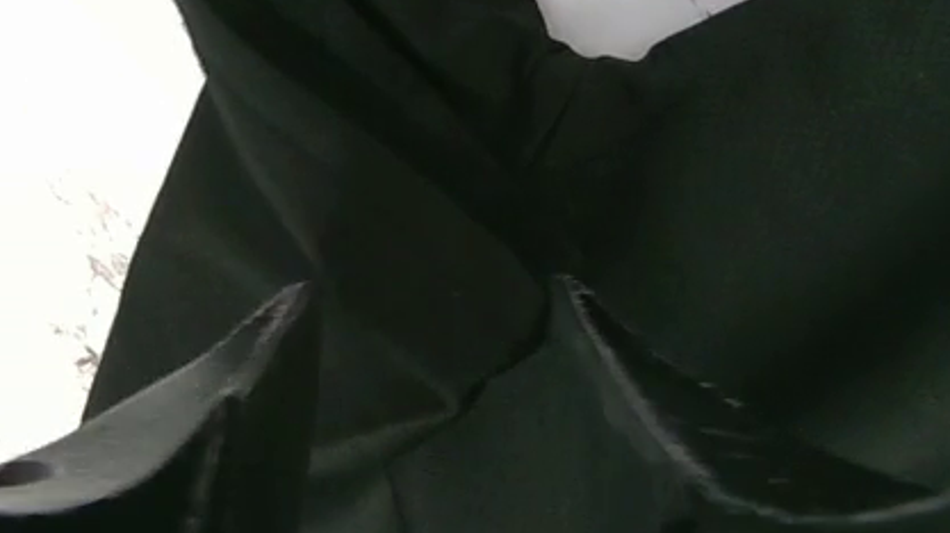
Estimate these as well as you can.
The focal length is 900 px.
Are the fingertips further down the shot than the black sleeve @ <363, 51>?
yes

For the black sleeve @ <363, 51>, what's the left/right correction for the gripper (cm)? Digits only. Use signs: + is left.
+1.1

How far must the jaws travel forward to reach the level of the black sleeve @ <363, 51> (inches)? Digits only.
1.3

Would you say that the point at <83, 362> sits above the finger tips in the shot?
no

